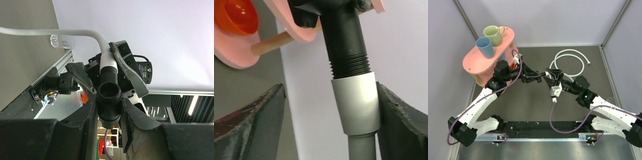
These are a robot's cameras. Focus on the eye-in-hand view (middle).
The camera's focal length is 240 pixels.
Looking at the picture, what's the actual width of the fitting @ x=355, y=105?
[A] 3.9 cm
[B] 1.9 cm
[B]
The fitting @ x=355, y=105 is how far from the camera?
[A] 23.5 cm
[B] 48.7 cm
[C] 11.4 cm
[C]
how long is the fitting @ x=355, y=105 actually, not in the image
[A] 4.2 cm
[B] 2.7 cm
[B]
